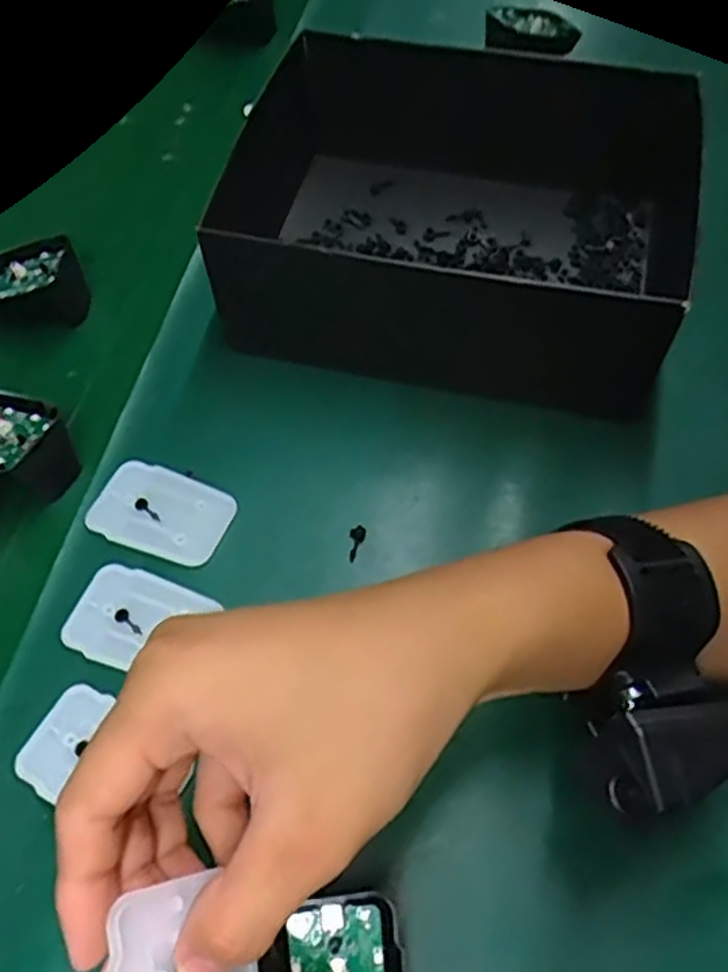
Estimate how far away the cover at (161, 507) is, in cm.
38.6
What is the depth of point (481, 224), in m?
0.402
